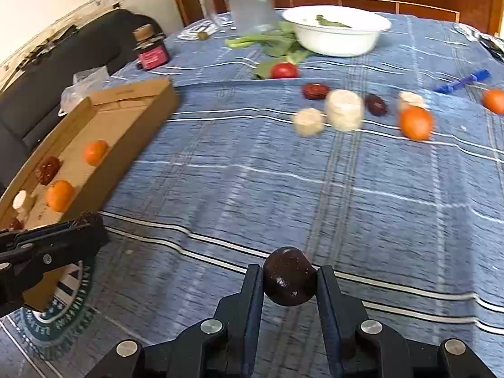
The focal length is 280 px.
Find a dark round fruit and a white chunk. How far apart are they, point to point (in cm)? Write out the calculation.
Dark round fruit: at (289, 275), depth ≈ 11.7 cm
White chunk: at (309, 119), depth ≈ 24.2 cm
Offset across the image ≈ 10.6 cm
Depth offset = 24.2 - 11.7 = 12.5 cm
Total distance = √(offset across the image² + depth offset²) = √(10.6² + 12.5²) = 16.4 cm
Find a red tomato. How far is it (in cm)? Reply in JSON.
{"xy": [284, 69], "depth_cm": 30.1}
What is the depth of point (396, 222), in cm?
18.4
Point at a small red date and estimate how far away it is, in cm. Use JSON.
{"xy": [312, 90], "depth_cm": 28.0}
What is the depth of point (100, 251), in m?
0.204
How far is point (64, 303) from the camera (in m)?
0.173
